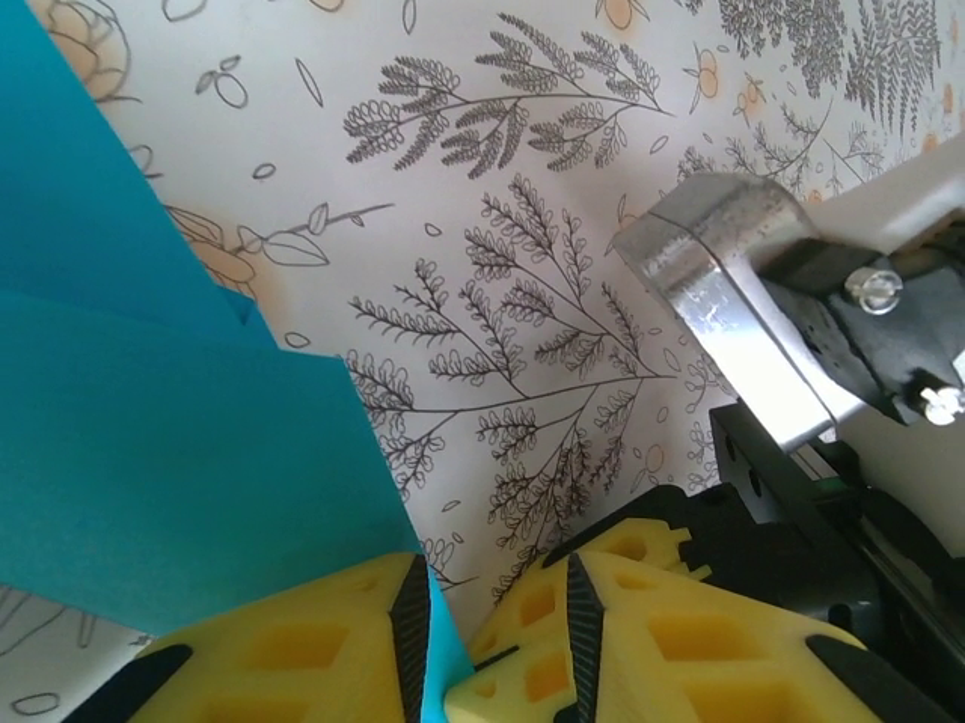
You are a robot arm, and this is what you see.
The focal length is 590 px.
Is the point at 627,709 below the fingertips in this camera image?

Yep

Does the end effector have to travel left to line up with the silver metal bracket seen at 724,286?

Nope

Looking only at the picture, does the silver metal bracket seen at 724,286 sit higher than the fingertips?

Yep

